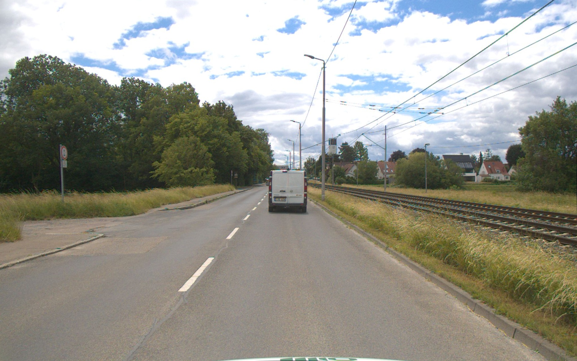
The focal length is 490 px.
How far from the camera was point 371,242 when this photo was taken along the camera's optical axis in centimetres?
1245

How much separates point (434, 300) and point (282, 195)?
15969mm

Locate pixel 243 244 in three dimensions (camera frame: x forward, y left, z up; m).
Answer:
(11.71, 1.19, -1.53)

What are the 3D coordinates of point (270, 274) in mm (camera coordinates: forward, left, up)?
(7982, 367, -1521)

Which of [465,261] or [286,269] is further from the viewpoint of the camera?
[286,269]

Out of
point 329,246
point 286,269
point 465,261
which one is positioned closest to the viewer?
point 465,261

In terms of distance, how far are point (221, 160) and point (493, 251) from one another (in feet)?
246

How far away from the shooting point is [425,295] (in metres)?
6.60

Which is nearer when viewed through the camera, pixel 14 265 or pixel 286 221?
pixel 14 265

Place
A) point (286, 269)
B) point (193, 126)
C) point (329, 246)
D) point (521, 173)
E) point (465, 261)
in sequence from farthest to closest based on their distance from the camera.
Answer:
point (193, 126)
point (521, 173)
point (329, 246)
point (286, 269)
point (465, 261)

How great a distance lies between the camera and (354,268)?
8.73m

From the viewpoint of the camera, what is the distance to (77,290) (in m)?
6.95

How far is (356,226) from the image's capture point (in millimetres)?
15622

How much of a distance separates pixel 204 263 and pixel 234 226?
681cm

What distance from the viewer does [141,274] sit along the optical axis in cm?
803

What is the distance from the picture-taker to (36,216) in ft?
64.3

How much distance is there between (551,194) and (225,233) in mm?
32331

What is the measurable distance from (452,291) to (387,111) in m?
26.4

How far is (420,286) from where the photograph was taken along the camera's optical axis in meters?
7.21

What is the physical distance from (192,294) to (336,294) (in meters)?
1.97

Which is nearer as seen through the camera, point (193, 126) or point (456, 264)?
point (456, 264)

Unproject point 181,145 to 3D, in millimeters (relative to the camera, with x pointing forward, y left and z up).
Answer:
(73718, 16992, 4661)

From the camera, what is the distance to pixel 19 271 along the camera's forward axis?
8.57 m
